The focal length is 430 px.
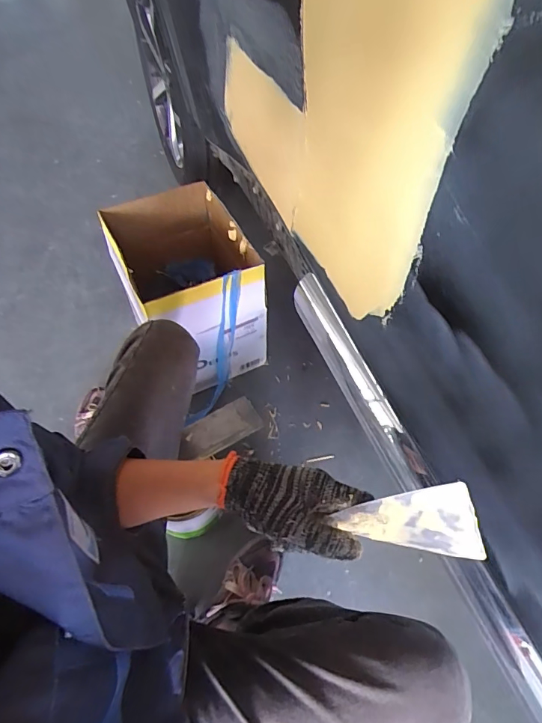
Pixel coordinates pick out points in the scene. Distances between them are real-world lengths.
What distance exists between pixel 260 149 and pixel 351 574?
826 mm

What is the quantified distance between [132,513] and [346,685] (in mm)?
291

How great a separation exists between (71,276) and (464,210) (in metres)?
1.382

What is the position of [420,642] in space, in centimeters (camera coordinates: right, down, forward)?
(16.3, 30.7, 46.7)

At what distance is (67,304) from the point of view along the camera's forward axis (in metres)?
1.365

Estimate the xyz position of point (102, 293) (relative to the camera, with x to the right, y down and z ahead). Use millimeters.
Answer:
(-536, -216, 1364)

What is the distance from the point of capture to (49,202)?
1637 mm

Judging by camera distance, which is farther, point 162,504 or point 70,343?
point 70,343

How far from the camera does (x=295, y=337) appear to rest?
1370mm

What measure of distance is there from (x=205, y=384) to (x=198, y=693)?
72.0cm

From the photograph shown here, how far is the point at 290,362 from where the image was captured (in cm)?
118.0

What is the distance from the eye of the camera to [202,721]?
0.482 m

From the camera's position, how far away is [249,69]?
25.39 inches

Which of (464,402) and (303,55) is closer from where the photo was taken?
(464,402)

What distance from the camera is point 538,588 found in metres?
0.358

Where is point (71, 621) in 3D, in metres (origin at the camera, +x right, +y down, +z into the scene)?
(-0.105, 0.137, 0.225)

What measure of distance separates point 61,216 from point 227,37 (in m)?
1.100

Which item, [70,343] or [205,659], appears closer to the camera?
[205,659]

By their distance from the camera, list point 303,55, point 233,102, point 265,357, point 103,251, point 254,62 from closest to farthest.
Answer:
1. point 303,55
2. point 254,62
3. point 233,102
4. point 265,357
5. point 103,251

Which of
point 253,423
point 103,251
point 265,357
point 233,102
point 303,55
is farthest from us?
point 103,251

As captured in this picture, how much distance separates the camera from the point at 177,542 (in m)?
0.910

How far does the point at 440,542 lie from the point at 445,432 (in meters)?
0.111

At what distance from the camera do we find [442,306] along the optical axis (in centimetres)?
37.7
